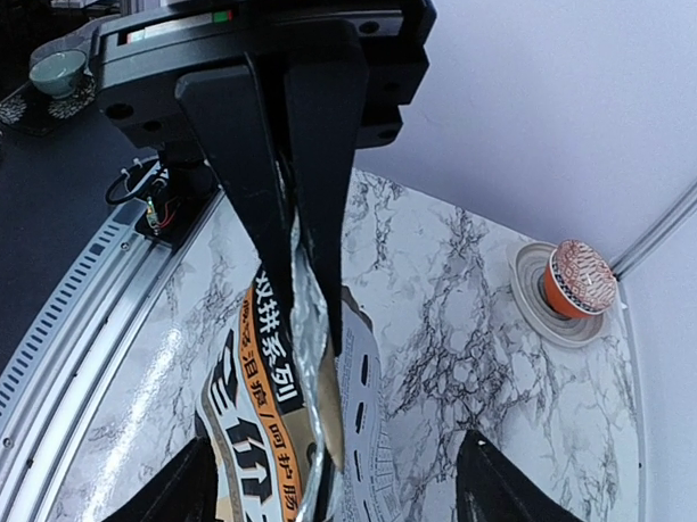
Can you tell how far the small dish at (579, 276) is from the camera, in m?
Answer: About 0.52 meters from the camera.
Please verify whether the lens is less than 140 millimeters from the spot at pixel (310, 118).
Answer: Yes
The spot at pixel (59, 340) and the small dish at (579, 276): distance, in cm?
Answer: Roughly 69 centimeters.
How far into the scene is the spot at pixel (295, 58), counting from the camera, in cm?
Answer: 8 centimeters from the camera.
